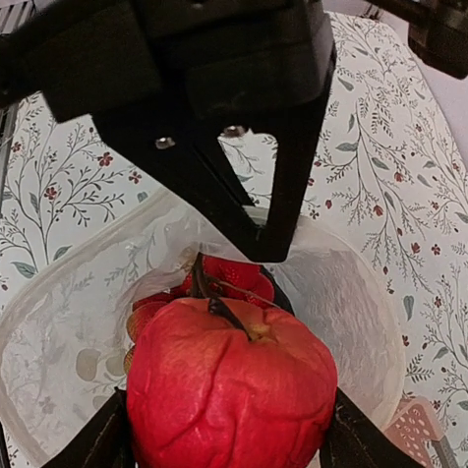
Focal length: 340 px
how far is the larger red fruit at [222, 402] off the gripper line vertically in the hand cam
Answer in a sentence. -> In the gripper frame, the vertical correction needed to align with the larger red fruit at [222, 402] is 26 millimetres up.
